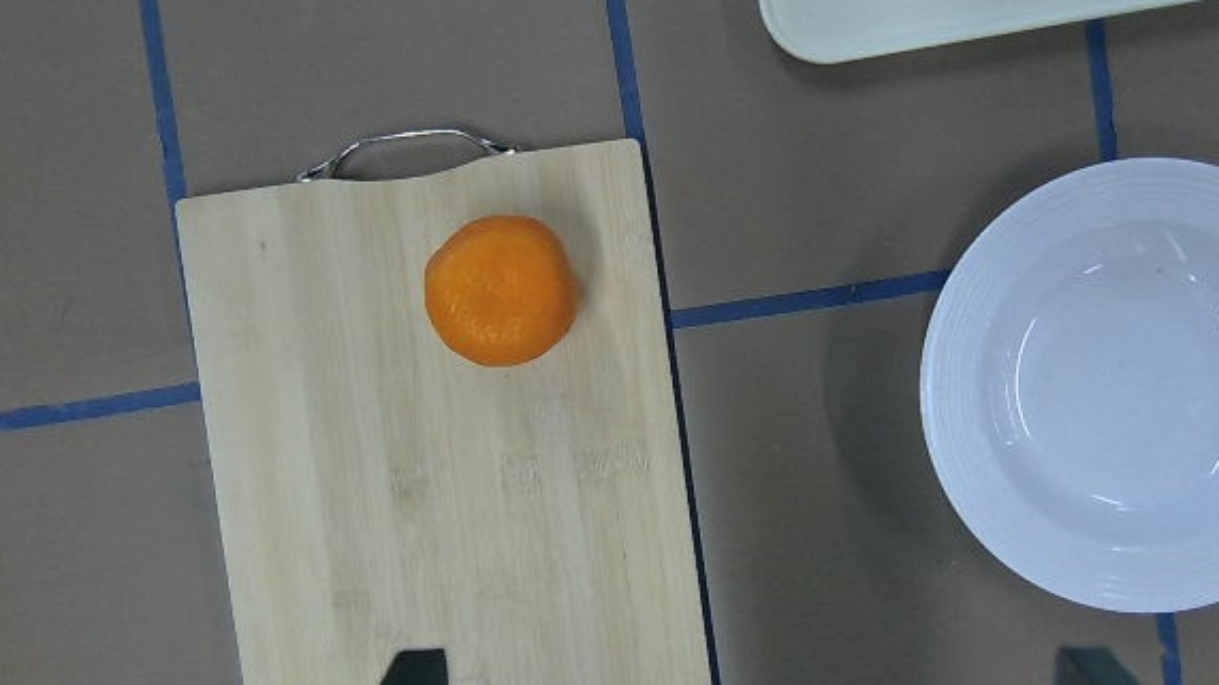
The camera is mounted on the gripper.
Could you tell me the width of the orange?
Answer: 0.07 metres
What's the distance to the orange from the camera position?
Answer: 0.45 metres
